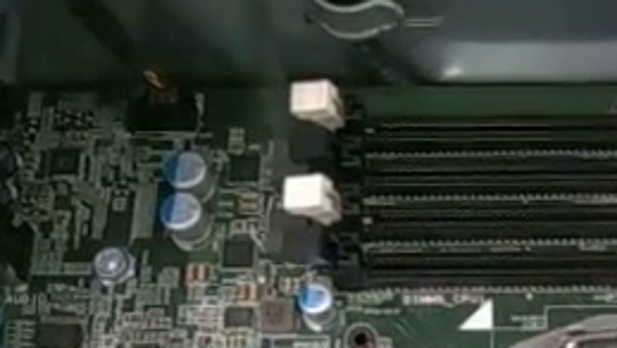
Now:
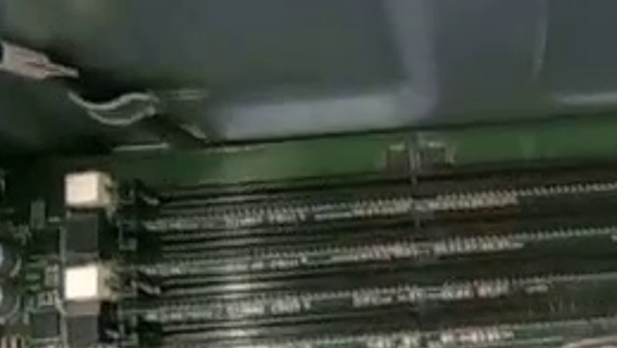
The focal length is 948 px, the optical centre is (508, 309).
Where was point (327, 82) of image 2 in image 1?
[580, 7]
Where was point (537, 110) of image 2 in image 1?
out of view
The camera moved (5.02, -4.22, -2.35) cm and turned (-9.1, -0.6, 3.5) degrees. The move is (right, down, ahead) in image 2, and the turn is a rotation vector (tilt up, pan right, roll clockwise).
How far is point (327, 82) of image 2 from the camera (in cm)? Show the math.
Match in image 1: (580, 7)
Lens distortion: small
Without the rotation = (580, 7) rotated by (9.1, 0.6, -3.5) degrees = (571, -174)
Shift in y = -174 - 82 = -256 px
Pixels from centre = -174 - 309 = -483 px
Depth = (focal length * move down - pixels from centre * move ahead) / shift = (948 * (-4.22) - (-483) * (-2.35)) / (-256) = (-4000.56 - 1135.05) / (-256) = -5135.61 / (-256) = 20.1 cm
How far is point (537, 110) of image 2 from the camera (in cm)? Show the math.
Match in image 1: out of view, so can't triangulate
Estimated depth: about 21.8 cm
